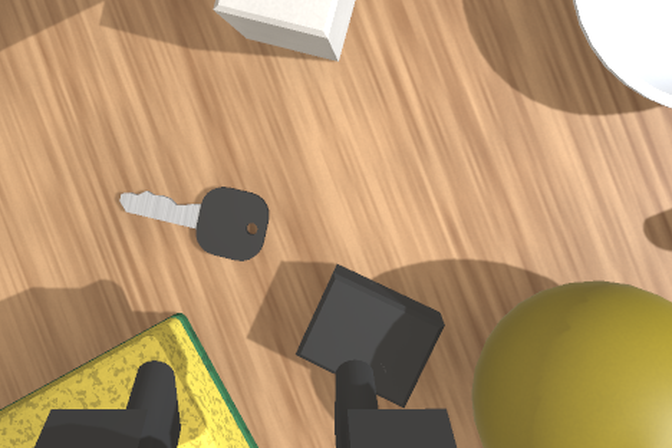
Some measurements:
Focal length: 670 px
The ball at (605, 374) is located 8.0 cm from the end effector's fingertips.
The key at (211, 218) is positioned to the gripper's left.
The arm's lateral step to align the jaws with the bowl at (665, 13) is 11.8 cm to the right.
To line up with point (313, 118), the gripper must shift right.
The arm's lateral step to align the jaws with the block at (372, 333) is 3.2 cm to the right.
Measured at the fingertips, my distance to point (152, 114) is 11.5 cm.
The distance separating point (415, 273) from the fingertips is 8.8 cm.
